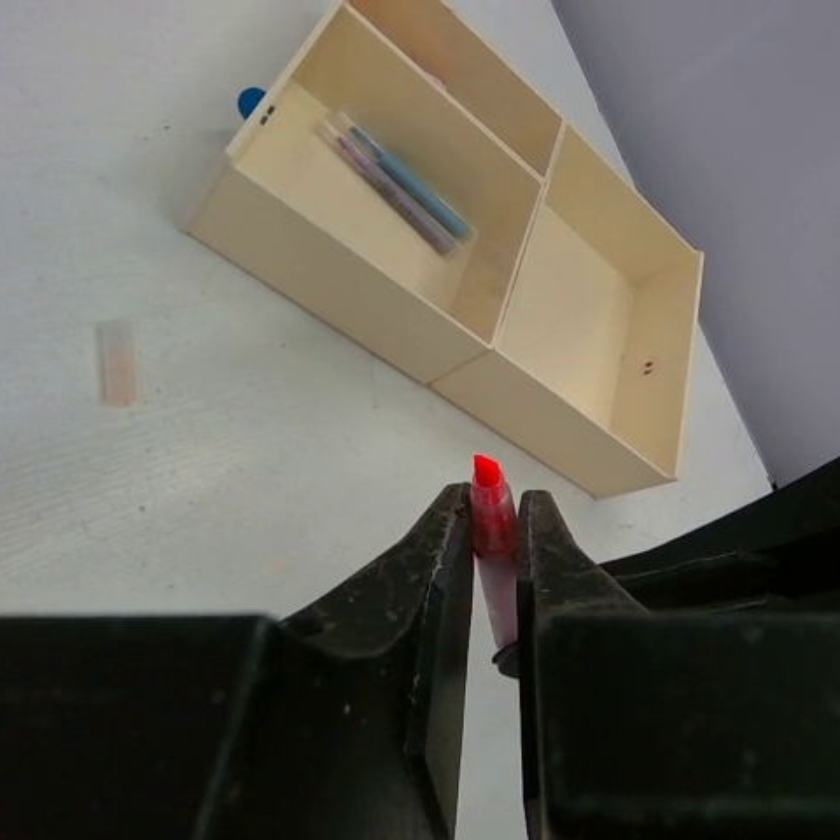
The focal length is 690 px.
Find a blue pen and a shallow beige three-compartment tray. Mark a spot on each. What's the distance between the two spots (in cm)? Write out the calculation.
Blue pen: pixel (394, 167), depth: about 46.4 cm
Shallow beige three-compartment tray: pixel (555, 328), depth: about 54.3 cm
Gap across the image: about 14.9 cm
Depth gap = 54.3 - 46.4 = 7.9 cm
Total distance = sqrt(gap across the image^2 + depth gap^2) = sqrt(14.9^2 + 7.9^2) = 16.9 cm
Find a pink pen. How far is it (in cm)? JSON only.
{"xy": [492, 503], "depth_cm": 13.2}
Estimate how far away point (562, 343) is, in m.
0.542
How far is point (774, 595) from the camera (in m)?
0.180
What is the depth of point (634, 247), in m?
0.592
